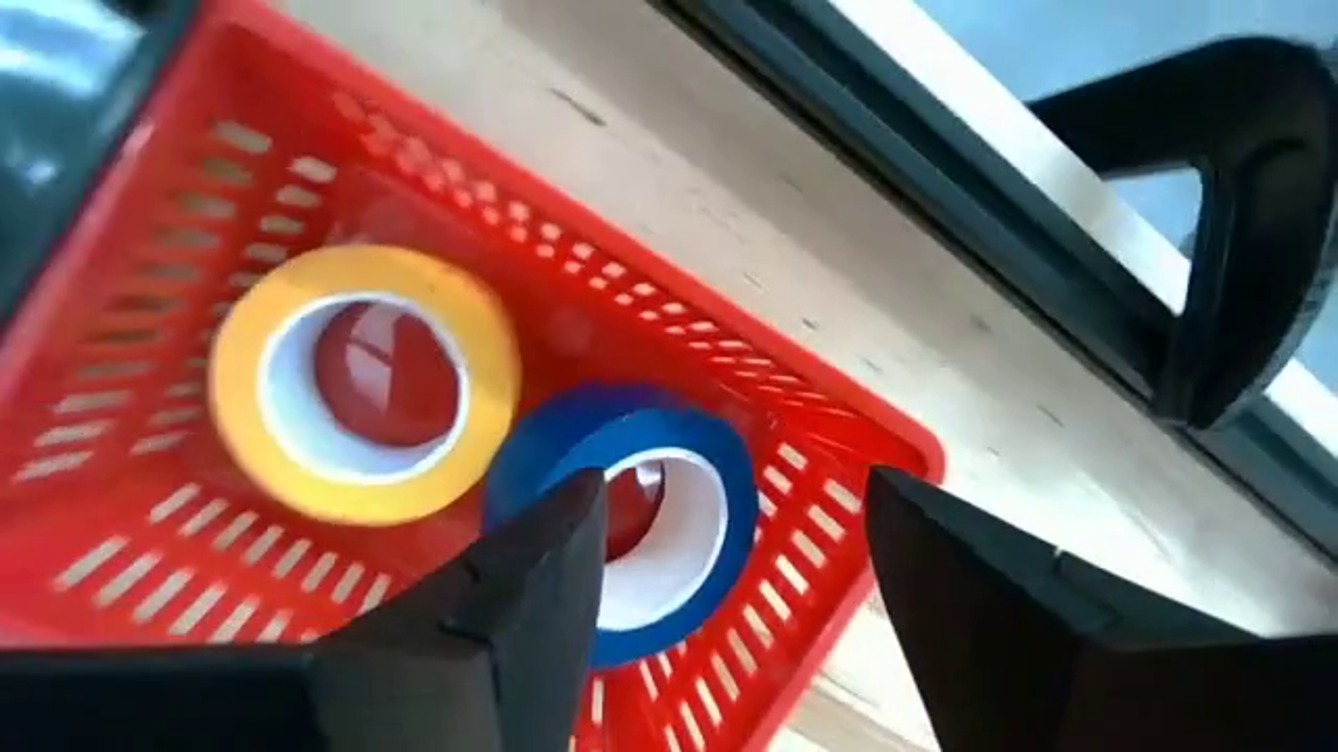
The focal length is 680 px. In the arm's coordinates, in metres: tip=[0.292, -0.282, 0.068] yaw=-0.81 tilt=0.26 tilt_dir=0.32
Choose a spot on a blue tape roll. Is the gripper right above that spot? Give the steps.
Blue tape roll: pixel (611, 427)
Going straight down, the gripper lands at: (703, 435)
Gap right in the picture ≈ -0.021 m
Gap up in the picture ≈ 0.003 m
Picture right, in the arm's axes = (cos(yaw), sin(yaw)) = (cos(-0.81), sin(-0.81)) = (0.689, -0.724)
Picture up, in the arm's axes = (-sin(yaw), cos(yaw)) = (0.724, 0.689)
Move = gap right × picture right + gap up × picture up = -0.021 × (0.689, -0.724) + 0.003 × (0.724, 0.689) = (-0.012, 0.017) m
Target = tip + move = (0.292, -0.282) + (-0.012, 0.017) = (0.280, -0.265) m
Length of the move = √((-0.012)² + 0.017²) = 0.021 m
Lined up (within 0.02 m)? 0.021 ≥ 0.02, so no
